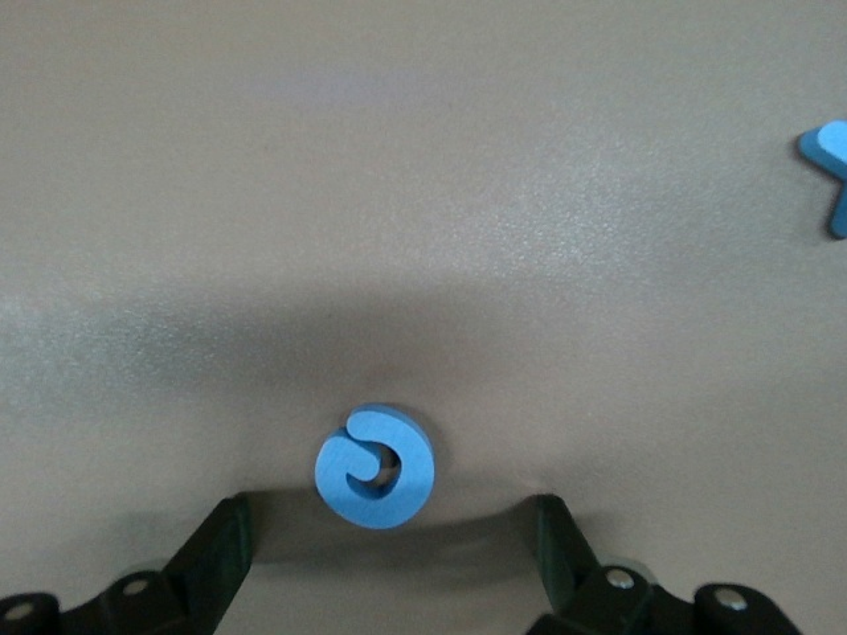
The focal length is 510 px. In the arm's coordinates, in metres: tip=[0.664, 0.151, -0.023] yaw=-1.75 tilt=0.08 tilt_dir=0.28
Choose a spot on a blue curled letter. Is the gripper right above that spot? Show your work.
Blue curled letter: at (348, 457)
Spot straight below the gripper: (392, 505)
Error right in the image: about -0.009 m
Error up in the image: about 0.024 m
Image right, in the arm's axes = (cos(yaw), sin(yaw)) = (cos(-1.75), sin(-1.75)) = (-0.178, -0.984)
Image up, in the arm's axes = (-sin(yaw), cos(yaw)) = (0.984, -0.178)
Move = error right * image right + error up * image up = -0.009 * (-0.178, -0.984) + 0.024 * (0.984, -0.178) = (0.025, 0.005) m
New position = tip + move = (0.664, 0.151) + (0.025, 0.005) = (0.689, 0.156) m
Distance to move = sqrt(0.025^2 + 0.005^2) = 0.025 m
Lined up (within 0.02 m)? 0.025 >= 0.02, so no
